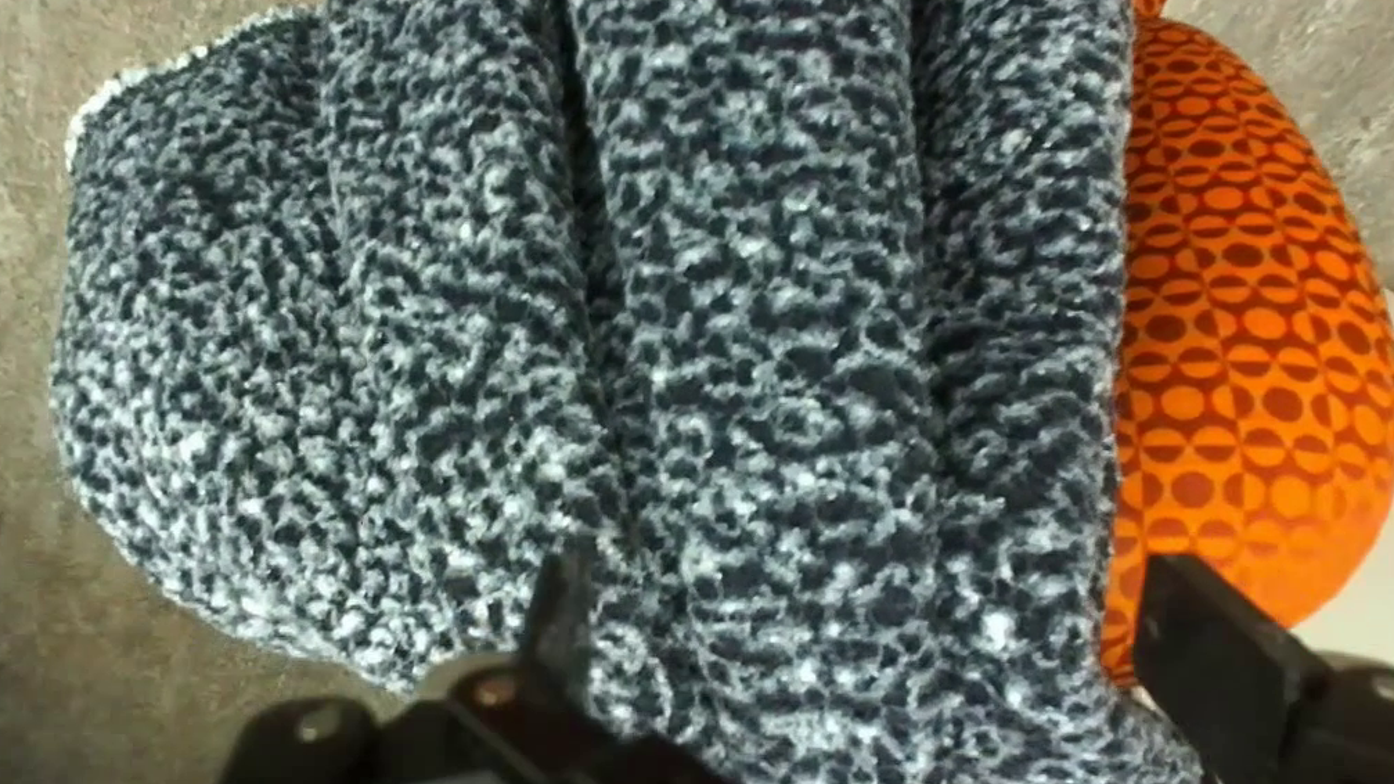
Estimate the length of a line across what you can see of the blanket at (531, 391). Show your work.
Actual span ≈ 37.7 cm
Edge pixels: (51, 391), (1112, 391)
Apparent span = 1112 - 51 = 1061 px
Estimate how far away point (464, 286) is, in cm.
31.2
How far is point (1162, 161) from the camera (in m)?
0.359
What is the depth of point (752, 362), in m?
0.279
